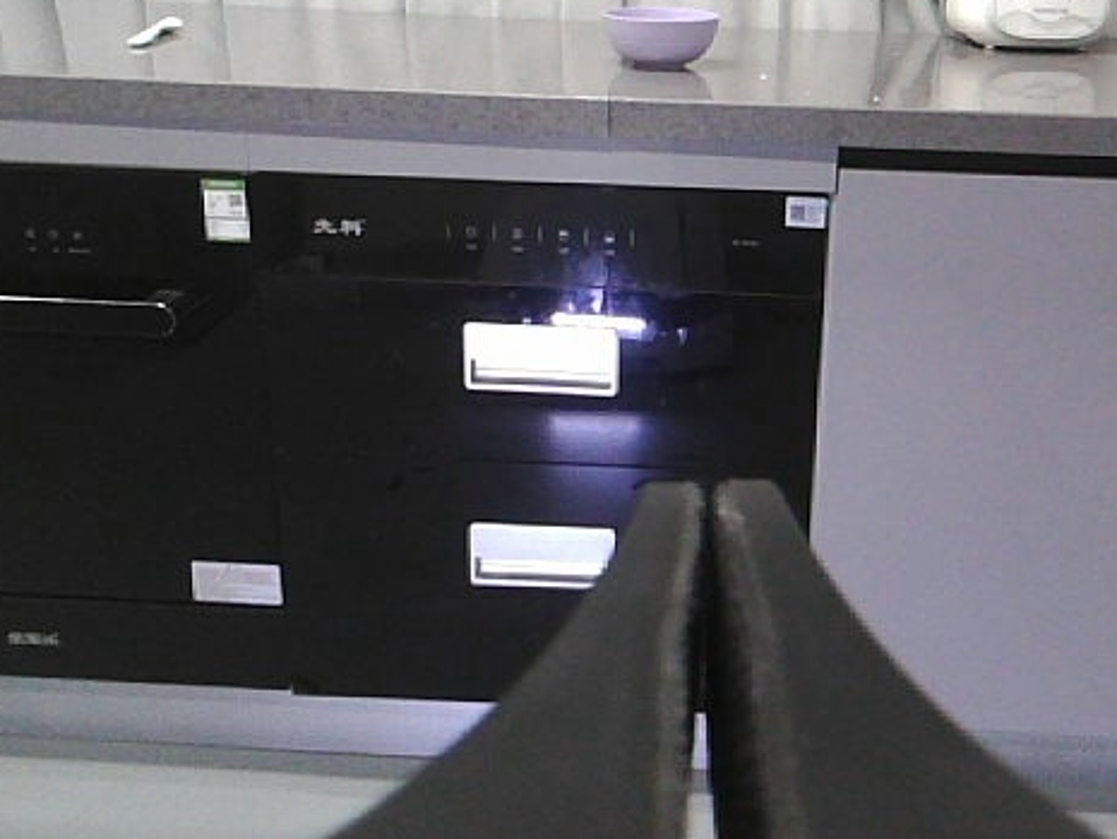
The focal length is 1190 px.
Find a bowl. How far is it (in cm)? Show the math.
Pixel: (652, 34)
Edges: (608, 38), (712, 38)
Apparent size = 712 - 608 = 104 px
Physical size ≈ 11.4 cm
Distance = focal length * physical size / apparent size = 1190 * 11.4 / 104 = 130.4 cm
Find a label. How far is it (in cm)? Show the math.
Pixel: (224, 203)
Edges: (224, 179), (224, 241)
Apparent size = 241 - 179 = 62 px
Physical size ≈ 6.5 cm
Distance = focal length * physical size / apparent size = 1190 * 6.5 / 62 = 124.8 cm
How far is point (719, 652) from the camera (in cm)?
9.8
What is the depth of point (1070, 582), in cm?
131.7
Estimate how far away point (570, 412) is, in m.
1.281
